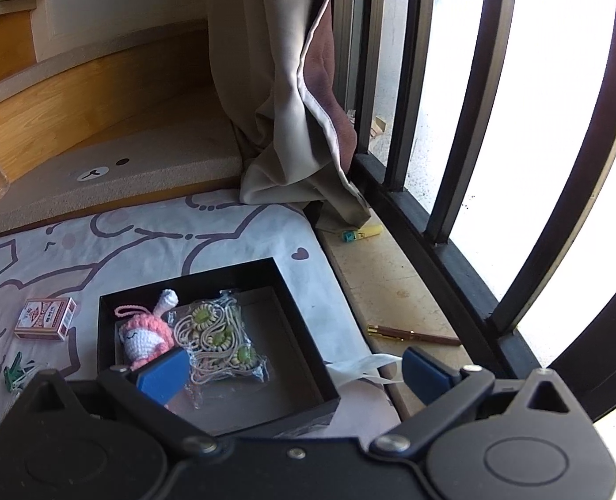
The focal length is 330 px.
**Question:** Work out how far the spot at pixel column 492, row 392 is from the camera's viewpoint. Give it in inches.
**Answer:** 2.8

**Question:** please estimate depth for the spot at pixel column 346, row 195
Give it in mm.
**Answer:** 540

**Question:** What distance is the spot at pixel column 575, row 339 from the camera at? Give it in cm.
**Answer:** 24.3

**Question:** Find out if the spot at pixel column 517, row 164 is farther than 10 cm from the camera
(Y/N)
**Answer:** Y

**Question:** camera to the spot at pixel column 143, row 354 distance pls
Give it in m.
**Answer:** 0.277

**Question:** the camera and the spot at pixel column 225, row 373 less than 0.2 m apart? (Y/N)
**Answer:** N

